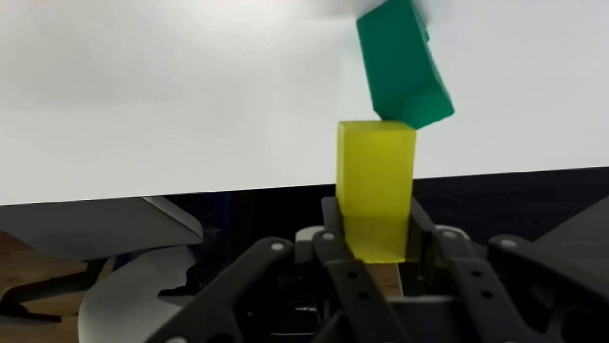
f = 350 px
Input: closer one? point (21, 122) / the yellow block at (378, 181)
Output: yellow block at (378, 181)
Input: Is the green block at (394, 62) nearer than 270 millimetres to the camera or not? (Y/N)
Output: Y
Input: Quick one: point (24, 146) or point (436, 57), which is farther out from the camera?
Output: point (24, 146)
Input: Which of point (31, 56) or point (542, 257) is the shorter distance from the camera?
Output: point (542, 257)
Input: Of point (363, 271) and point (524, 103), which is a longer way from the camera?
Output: point (524, 103)
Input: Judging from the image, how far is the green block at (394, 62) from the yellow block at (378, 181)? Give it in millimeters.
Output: 59
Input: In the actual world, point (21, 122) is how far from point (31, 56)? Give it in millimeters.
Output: 72
